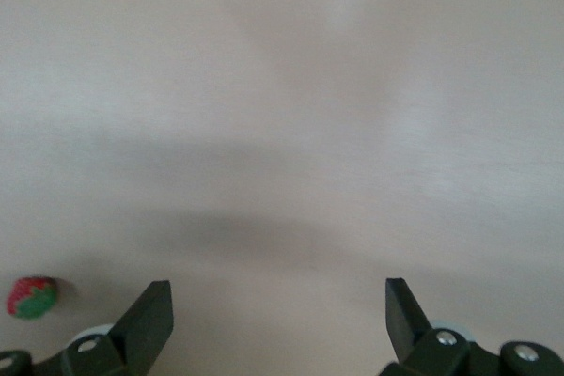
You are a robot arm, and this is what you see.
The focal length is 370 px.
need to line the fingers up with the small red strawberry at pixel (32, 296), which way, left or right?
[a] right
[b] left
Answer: b
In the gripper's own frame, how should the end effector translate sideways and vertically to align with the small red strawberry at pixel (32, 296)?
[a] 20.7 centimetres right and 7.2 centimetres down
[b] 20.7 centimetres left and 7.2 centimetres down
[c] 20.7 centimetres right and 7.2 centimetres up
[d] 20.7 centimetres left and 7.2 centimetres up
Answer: b
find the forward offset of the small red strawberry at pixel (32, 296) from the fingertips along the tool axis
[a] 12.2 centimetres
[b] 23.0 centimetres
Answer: a
